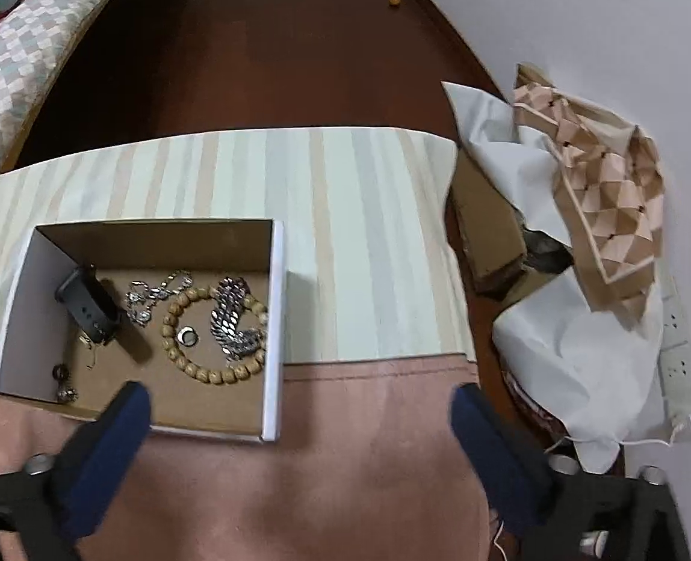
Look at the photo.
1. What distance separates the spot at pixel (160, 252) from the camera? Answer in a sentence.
It's roughly 0.230 meters from the lens.
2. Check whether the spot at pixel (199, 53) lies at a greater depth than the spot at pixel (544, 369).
yes
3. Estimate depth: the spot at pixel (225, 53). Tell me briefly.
About 1.018 meters from the camera.
